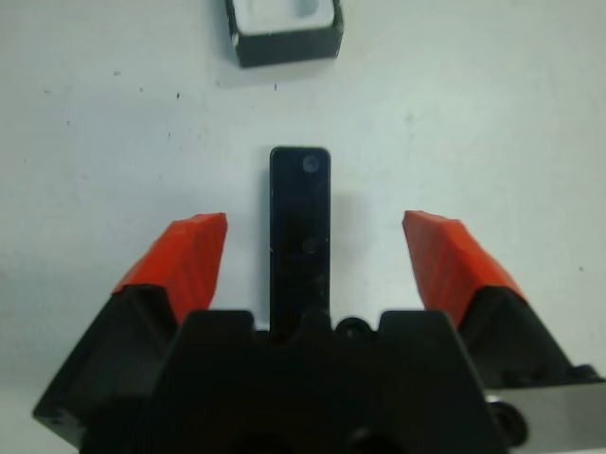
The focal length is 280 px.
Query: Estimate the camera's range to the surface at (363, 21). Measure in cm. Leave out the unit.
Result: 13.8
Query: does the surface at (578, 217) exceed 10 cm in distance from the camera
Result: Yes
Query: Distance, the surface at (70, 83) to the surface at (406, 103)? Measure in cm. Leave out the unit.
Result: 16.7
